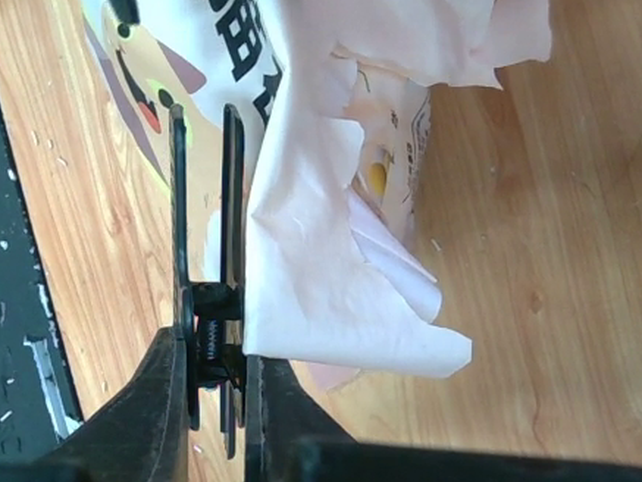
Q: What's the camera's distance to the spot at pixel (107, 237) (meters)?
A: 0.355
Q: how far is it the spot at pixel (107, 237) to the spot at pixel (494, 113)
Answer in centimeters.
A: 21.4
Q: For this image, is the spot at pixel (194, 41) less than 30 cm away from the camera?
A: yes
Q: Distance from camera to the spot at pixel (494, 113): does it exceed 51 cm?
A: no
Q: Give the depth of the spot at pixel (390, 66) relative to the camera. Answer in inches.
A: 7.0
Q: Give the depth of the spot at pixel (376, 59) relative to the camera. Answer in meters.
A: 0.173
